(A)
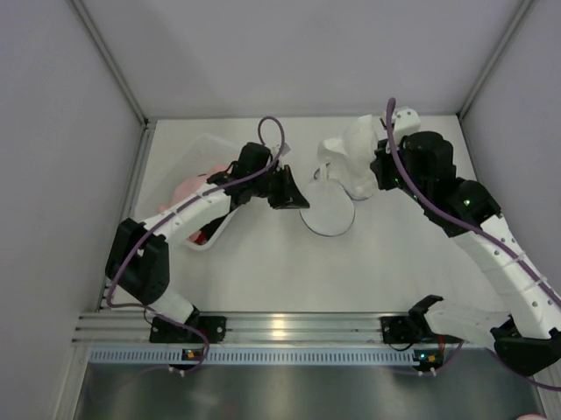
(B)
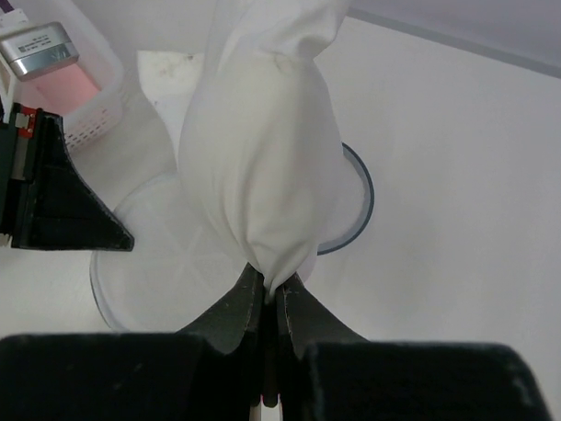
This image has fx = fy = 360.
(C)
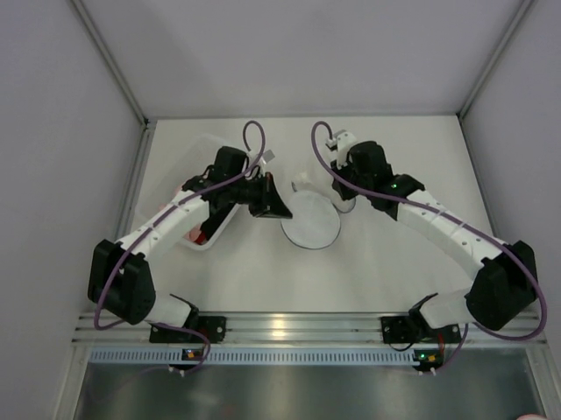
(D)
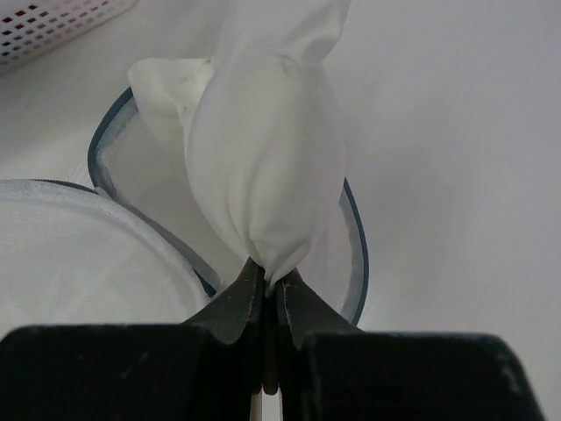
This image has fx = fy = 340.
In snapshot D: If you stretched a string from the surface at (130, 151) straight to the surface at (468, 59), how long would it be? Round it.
About 13 inches.
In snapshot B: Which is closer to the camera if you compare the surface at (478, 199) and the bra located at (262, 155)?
The bra located at (262, 155).
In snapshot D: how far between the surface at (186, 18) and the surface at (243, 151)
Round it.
About 10 inches.
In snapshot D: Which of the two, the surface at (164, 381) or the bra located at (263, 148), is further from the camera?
The bra located at (263, 148).
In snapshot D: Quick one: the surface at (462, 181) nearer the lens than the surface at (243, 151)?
No.
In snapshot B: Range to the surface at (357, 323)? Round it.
About 18 inches.
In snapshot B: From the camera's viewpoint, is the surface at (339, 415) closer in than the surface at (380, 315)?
Yes.
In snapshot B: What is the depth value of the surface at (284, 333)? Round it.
About 3 inches.
